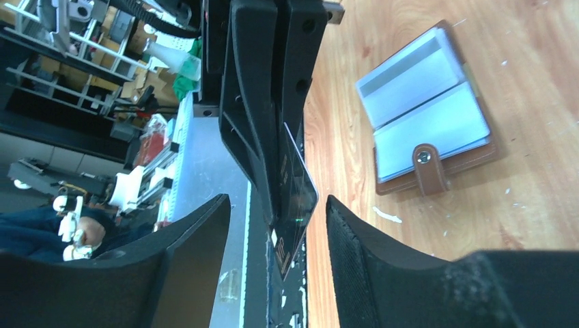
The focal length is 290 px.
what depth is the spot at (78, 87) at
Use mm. 4143 mm
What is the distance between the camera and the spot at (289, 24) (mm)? 148 mm
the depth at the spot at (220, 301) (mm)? 451 mm
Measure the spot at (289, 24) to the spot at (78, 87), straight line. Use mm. 5077 mm
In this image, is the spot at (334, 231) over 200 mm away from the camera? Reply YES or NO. NO
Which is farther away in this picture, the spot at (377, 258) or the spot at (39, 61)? the spot at (39, 61)
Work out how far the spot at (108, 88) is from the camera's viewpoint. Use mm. 4169 mm
